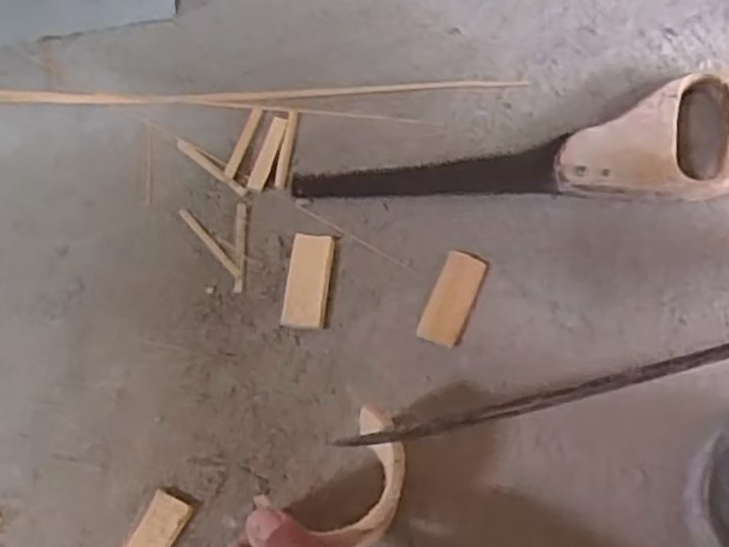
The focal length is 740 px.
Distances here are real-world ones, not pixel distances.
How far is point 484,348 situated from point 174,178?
0.236 meters

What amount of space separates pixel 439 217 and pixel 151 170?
19.9 centimetres

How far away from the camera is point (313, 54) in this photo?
55.1 centimetres

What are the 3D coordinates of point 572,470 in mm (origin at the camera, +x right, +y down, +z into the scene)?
(121, 114, 430)

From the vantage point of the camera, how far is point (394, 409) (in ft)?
1.454

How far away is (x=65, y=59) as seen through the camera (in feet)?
1.773

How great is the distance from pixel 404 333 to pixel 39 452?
0.225 metres

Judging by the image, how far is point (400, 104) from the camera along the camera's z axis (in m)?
0.536

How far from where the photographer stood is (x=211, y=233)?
48.8 centimetres

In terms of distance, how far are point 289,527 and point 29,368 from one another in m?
0.206

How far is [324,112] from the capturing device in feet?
1.745

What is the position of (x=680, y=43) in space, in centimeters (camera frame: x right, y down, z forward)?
(24.1, -17.5, 56.7)

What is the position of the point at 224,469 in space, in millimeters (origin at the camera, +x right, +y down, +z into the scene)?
(-80, 112, 424)

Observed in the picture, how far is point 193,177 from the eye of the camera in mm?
504

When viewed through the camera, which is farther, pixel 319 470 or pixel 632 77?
pixel 632 77

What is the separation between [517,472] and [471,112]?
25.5 cm

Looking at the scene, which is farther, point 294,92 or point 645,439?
point 294,92

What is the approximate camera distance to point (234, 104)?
530mm

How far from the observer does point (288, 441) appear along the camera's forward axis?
0.433 metres

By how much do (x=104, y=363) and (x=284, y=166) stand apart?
175 millimetres

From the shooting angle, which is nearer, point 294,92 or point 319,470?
point 319,470
